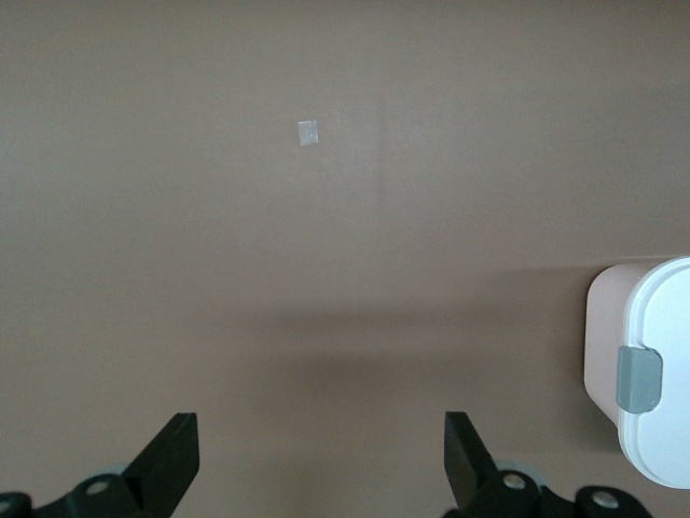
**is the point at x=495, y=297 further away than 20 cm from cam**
Yep.

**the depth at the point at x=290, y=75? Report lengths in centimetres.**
Looks like 52.9 cm.

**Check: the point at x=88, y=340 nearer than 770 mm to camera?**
Yep.

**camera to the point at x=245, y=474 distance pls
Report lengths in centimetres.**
Roughly 59.7 cm from the viewpoint.

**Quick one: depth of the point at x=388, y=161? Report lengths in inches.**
It's about 21.1 in away.

